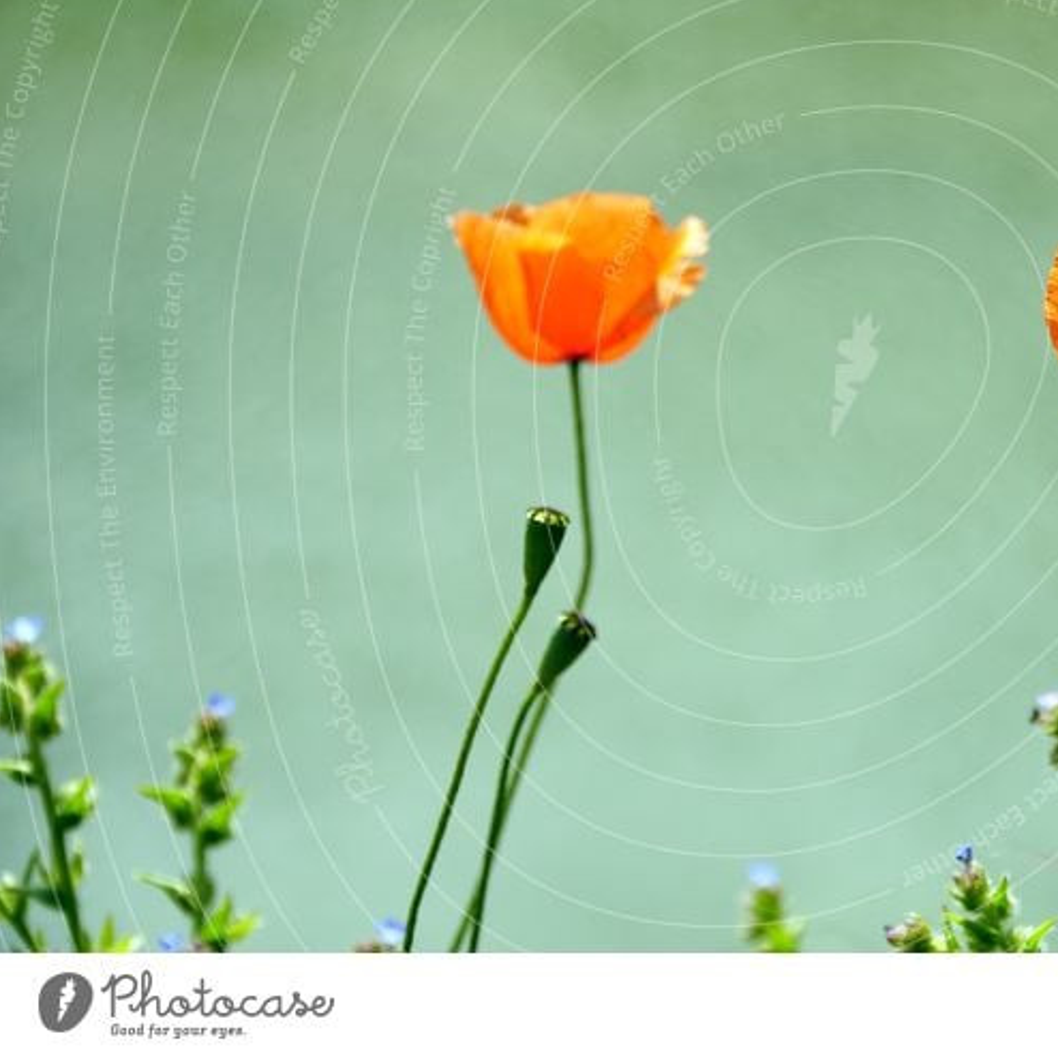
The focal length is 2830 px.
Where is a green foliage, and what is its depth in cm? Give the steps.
Pixel: (204, 829)
Endpoints: (206, 949), (210, 701)
Apparent size = √((210 − 206)² + (949 − 701)²) = 248 px
Real size ≈ 4.9 cm
Depth = focal length × real size ÷ apparent size = 2830 × 4.9 ÷ 248 = 55.9 cm
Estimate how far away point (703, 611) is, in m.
0.734
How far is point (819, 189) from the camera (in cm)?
76.7
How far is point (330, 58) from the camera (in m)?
0.787
